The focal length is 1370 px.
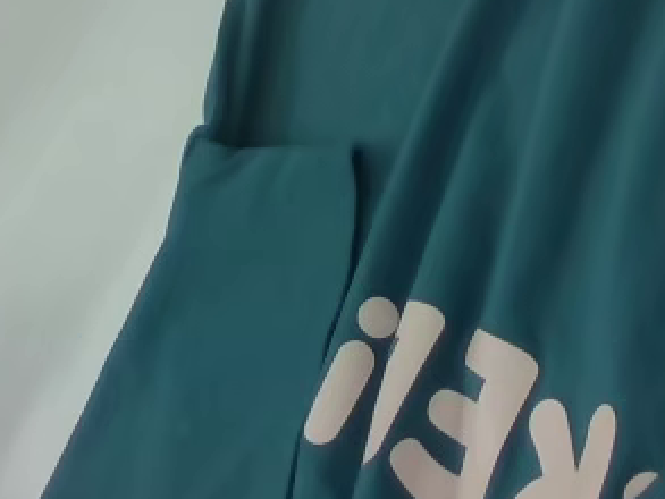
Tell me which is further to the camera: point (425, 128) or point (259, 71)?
point (259, 71)

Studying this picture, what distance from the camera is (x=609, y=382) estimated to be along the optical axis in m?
0.37

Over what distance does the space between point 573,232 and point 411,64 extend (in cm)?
11.6

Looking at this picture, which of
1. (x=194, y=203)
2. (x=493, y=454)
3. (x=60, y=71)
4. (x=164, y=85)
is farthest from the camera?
(x=60, y=71)

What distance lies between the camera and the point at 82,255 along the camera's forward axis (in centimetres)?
64.5

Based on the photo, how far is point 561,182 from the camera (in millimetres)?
410

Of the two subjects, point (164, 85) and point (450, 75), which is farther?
point (164, 85)

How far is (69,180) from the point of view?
0.69 meters

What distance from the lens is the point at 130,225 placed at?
62.2 centimetres

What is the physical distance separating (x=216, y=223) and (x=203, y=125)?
0.155 ft

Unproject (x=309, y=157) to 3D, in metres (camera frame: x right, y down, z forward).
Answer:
(-0.008, -0.034, 0.502)

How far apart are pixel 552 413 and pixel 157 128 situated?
0.31 m

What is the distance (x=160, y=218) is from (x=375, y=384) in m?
0.20

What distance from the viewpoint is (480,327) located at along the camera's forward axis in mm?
412

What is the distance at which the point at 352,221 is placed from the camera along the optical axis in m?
0.47

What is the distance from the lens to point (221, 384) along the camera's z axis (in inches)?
19.36

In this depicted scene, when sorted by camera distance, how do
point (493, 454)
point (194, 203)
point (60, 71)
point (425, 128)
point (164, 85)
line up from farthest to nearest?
1. point (60, 71)
2. point (164, 85)
3. point (194, 203)
4. point (425, 128)
5. point (493, 454)

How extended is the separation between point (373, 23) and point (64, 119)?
258 millimetres

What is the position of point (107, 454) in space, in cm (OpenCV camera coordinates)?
(-8.5, 7.8, 52.4)

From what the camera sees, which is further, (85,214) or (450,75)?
(85,214)

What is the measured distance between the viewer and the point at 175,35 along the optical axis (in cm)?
66.4

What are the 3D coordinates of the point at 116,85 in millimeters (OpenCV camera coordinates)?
(-110, -84, 693)

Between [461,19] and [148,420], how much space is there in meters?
0.19
